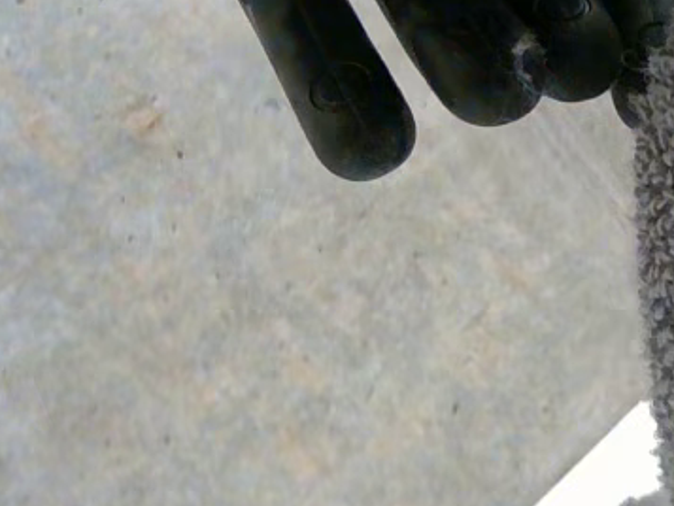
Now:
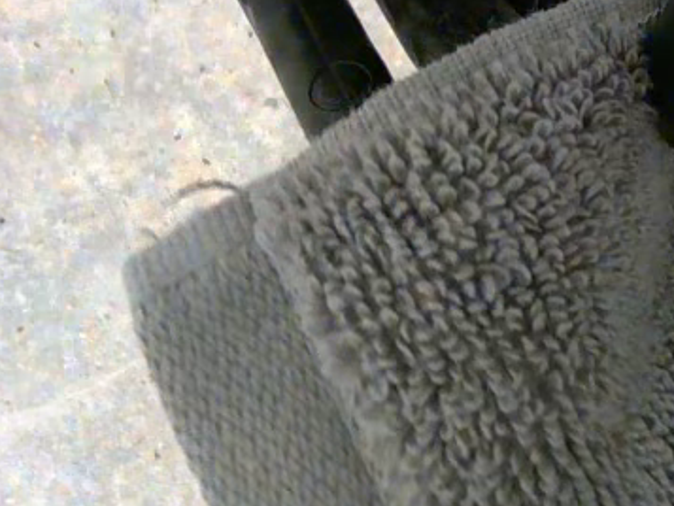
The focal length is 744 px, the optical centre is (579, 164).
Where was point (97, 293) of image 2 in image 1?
[245, 479]
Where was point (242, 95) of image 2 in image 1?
[323, 299]
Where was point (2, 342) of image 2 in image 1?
out of view
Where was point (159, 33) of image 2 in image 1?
[251, 265]
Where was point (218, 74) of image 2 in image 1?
[301, 287]
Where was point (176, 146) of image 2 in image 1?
[281, 351]
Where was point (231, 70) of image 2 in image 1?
[311, 281]
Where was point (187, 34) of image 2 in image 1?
[273, 261]
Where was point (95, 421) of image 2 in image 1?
out of view
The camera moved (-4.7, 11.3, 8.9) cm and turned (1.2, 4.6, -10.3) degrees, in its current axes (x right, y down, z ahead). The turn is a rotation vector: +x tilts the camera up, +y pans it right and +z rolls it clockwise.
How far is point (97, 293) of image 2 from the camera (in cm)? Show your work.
Match in image 1: (245, 479)
Lens distortion: small
With the camera's turn undone = (245, 479) rotated by (-1.2, -4.6, 10.3) degrees = (111, 438)
Disparity in y = 438 - 293 = 145 px
Pixels from centre = 438 - 164 = 274 px
Depth = (focal length * move down - pixels from centre * move ahead) / disparity = (744 * 11.3 - 274 * 8.9) / 145 = (8407.2 - 2438.6) / 145 = 5968.6 / 145 = 41.2 cm
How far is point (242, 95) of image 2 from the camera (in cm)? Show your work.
Match in image 1: (323, 299)
Lens distortion: small
With the camera's turn undone = (323, 299) rotated by (-1.2, -4.6, 10.3) degrees = (231, 265)
Disparity in y = 265 - 95 = 170 px
Pixels from centre = 265 - 164 = 101 px
Depth = (focal length * move down - pixels from centre * move ahead) / disparity = (744 * 11.3 - 101 * 8.9) / 170 = (8407.2 - 898.9) / 170 = 7508.3 / 170 = 44.2 cm
